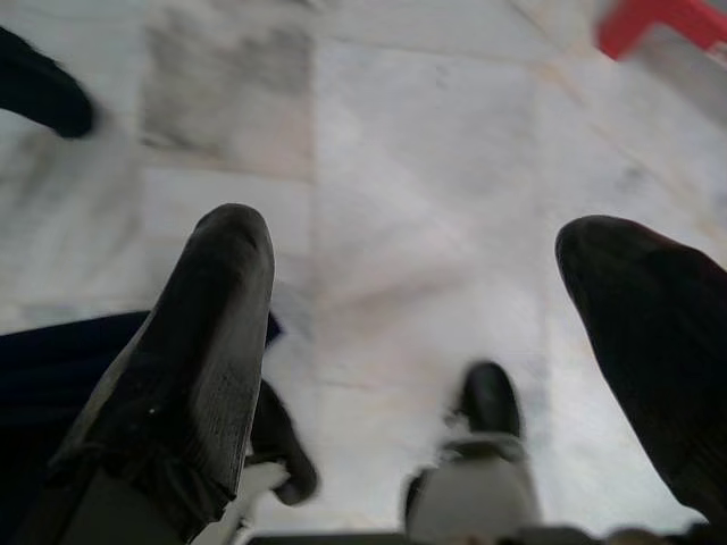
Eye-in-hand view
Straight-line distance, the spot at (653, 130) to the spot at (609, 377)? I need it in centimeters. about 63.6 centimeters
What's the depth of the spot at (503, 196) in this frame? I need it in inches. about 24.4 inches
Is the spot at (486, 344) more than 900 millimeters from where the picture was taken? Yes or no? no
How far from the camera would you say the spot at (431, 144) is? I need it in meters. about 0.642 meters
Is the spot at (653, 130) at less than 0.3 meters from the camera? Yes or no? no
